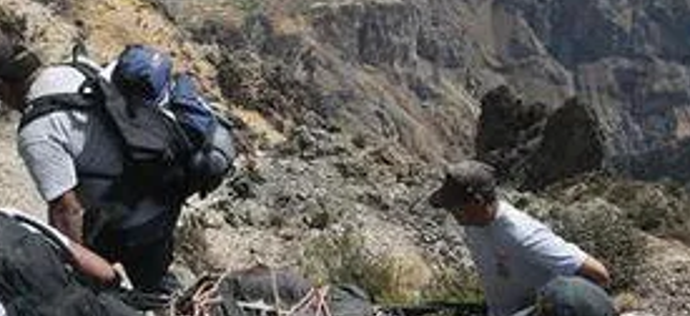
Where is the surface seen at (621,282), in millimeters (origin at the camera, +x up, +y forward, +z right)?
(-996, 9768, 2214)

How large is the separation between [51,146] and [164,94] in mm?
657

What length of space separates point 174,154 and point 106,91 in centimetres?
42

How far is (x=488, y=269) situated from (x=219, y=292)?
4.04 ft

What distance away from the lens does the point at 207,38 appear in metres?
19.3

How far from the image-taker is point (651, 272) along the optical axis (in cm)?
1005

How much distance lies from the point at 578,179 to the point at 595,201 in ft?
18.6

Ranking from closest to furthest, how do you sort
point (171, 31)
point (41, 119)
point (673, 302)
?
point (41, 119) < point (673, 302) < point (171, 31)

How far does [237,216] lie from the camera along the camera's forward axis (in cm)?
1053

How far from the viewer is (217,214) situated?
10.5 meters

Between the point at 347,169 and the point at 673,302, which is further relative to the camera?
the point at 347,169

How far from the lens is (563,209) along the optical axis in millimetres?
11660

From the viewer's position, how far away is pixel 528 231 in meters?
5.39

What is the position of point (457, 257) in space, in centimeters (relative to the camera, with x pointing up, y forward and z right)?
(-94, 1150, 107)

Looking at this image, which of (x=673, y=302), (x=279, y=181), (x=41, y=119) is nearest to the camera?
(x=41, y=119)

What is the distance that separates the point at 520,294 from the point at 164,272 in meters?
1.64

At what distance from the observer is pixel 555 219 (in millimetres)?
10992

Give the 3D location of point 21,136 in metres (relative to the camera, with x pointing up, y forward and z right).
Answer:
(0.08, 4.77, -1.29)

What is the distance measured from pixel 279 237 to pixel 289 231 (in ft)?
0.82

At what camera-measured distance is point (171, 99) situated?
5301mm

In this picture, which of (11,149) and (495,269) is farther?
(11,149)

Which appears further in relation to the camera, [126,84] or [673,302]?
[673,302]

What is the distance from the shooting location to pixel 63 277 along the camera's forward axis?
3.51m
